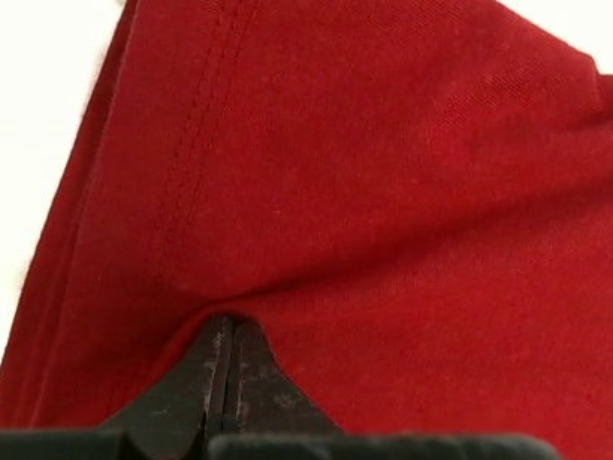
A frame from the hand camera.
Depth of pixel (443, 36) from the viewer in m? Format: JSON
=> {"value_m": 0.139}
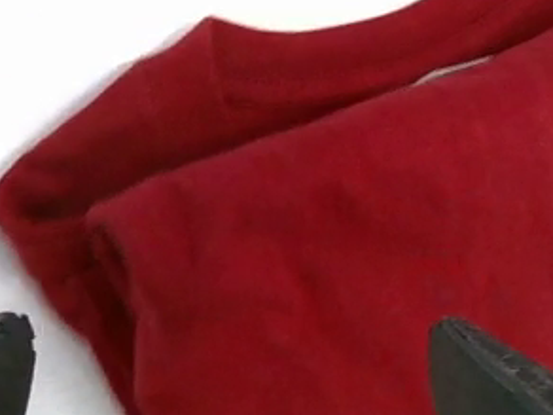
Depth of pixel (423, 152) from the viewer in m? Format: JSON
=> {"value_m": 0.221}
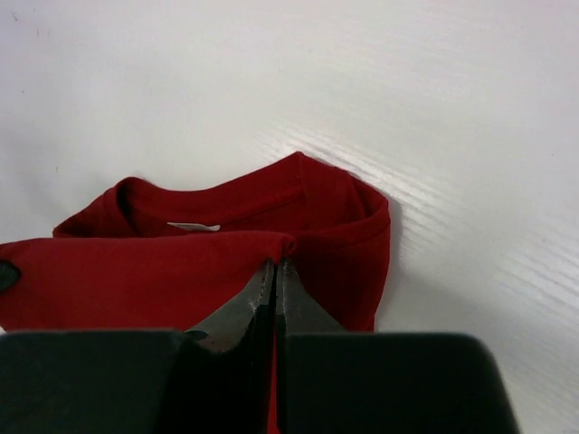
Depth of pixel (327, 204) from the viewer in m? Format: JSON
=> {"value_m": 0.191}
